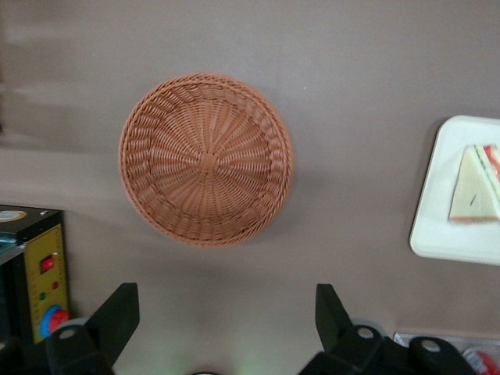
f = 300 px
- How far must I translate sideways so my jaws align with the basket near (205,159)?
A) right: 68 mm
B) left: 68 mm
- B
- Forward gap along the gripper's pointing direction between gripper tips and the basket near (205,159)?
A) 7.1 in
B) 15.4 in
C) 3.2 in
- B
